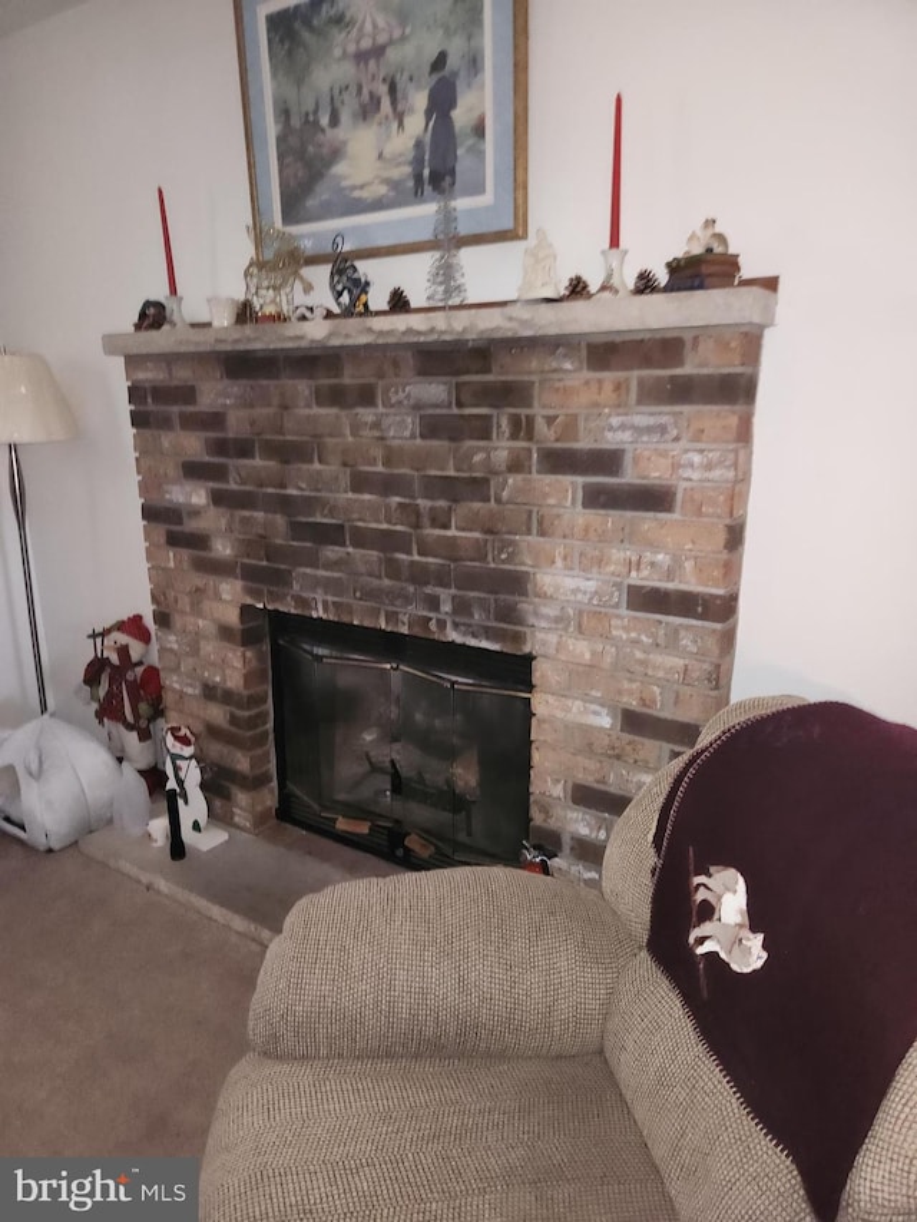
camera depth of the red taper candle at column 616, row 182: 189.4 cm
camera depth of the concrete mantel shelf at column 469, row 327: 204.8 cm
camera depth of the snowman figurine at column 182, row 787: 281.2 cm
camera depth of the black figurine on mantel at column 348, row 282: 224.4 cm
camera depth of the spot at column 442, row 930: 174.1 cm
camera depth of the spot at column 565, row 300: 200.2 cm
